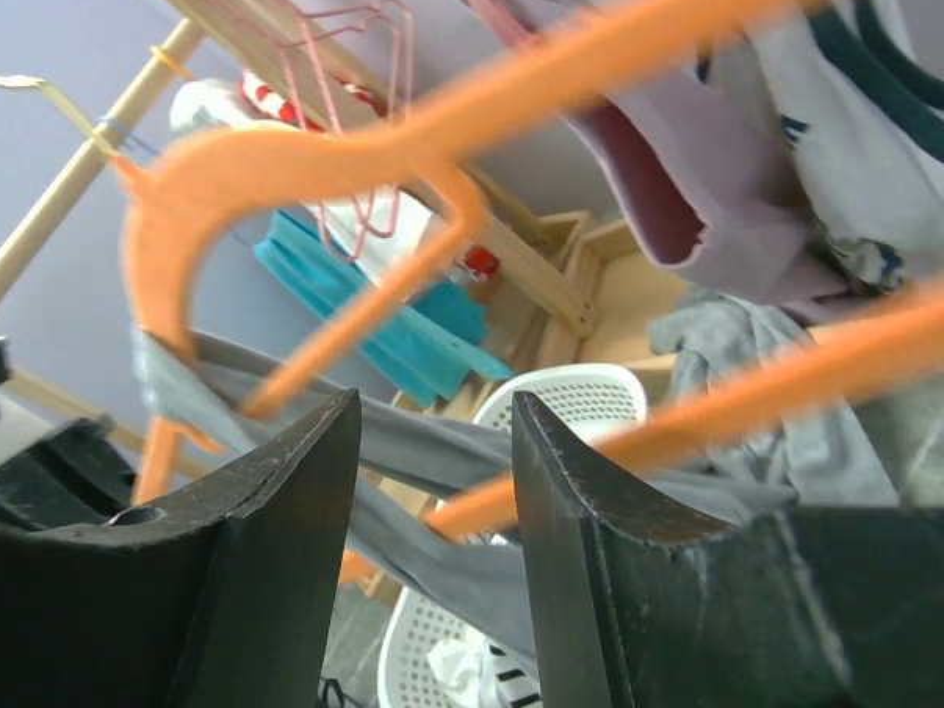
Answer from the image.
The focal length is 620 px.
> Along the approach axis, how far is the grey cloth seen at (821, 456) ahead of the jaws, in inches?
5.1 inches in the pointing direction.
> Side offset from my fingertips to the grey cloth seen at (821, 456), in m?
About 0.265 metres to the right.
